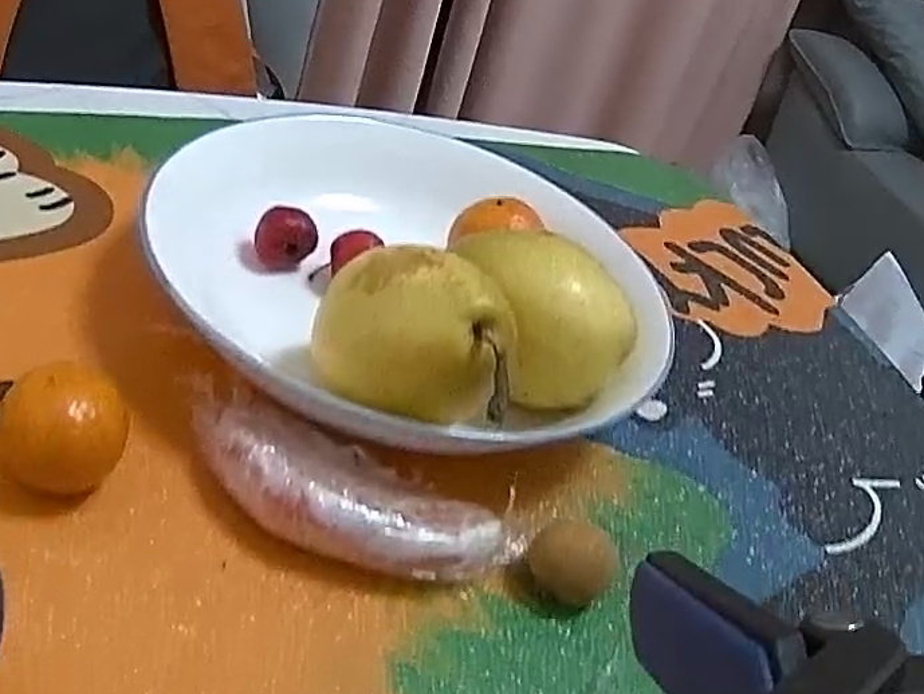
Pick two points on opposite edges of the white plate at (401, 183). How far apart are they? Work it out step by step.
Actual span ≈ 20.3 cm
Opposite edges: (141, 219), (670, 356)
Span in pixels = √((670 - 141)² + (356 - 219)²) = 546 px
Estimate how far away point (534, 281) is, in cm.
33.8
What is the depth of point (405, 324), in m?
0.291
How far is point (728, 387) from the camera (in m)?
0.427
